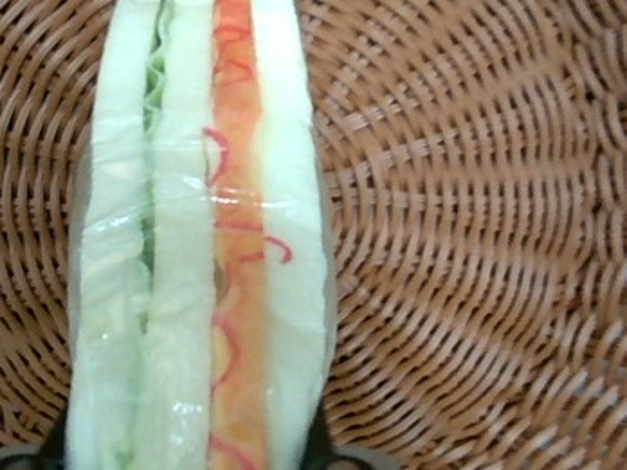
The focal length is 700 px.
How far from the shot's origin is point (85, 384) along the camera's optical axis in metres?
0.124

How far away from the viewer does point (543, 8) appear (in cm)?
21.2

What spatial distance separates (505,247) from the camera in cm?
22.3

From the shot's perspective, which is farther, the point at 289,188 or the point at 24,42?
the point at 24,42

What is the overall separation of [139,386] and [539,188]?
0.146 m

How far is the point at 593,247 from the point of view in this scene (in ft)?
0.754

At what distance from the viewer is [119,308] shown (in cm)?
12.7

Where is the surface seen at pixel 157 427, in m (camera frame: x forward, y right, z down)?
(0.121, -0.027, 0.033)

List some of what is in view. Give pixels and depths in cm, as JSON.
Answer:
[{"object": "sandwich", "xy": [204, 253], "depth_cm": 13.1}]

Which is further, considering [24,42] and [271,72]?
[24,42]

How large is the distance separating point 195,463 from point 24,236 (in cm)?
12.1

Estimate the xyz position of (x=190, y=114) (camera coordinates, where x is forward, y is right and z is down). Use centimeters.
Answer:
(14.2, -2.6, -2.5)

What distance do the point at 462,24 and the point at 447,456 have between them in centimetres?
13.9

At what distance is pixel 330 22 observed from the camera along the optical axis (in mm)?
205

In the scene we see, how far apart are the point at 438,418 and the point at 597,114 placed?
10.9 centimetres

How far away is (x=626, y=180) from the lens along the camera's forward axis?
21.7 cm

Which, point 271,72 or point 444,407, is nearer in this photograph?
point 271,72

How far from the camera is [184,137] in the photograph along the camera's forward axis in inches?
5.48
